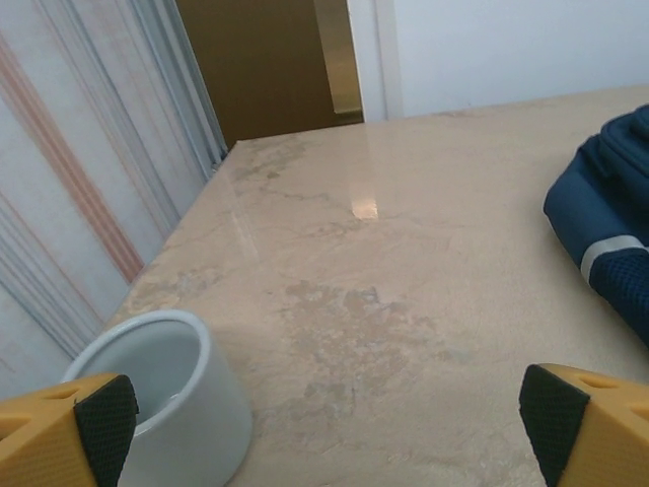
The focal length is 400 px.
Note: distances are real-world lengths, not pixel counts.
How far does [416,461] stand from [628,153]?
23.8cm

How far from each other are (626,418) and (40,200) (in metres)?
0.444

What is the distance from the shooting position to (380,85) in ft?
2.053

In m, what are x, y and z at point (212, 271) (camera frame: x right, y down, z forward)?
(-0.098, 0.025, 0.360)

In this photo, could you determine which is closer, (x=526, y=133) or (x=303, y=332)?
(x=303, y=332)

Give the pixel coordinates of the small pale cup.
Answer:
(162, 397)

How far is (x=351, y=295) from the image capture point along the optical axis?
0.299 metres

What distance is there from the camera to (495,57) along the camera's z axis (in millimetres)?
558

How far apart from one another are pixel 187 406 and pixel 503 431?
0.155 metres

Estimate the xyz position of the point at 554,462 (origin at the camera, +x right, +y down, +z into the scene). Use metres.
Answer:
(0.048, 0.045, 0.082)

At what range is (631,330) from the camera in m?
0.228

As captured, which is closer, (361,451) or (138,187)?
(361,451)

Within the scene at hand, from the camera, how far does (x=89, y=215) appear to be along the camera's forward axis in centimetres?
42.1

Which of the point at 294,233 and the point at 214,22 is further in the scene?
the point at 214,22

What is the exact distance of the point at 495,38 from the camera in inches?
21.42

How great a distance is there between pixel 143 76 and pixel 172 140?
0.088 metres

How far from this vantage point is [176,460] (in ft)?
0.579

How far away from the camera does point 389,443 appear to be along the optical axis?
0.680 feet
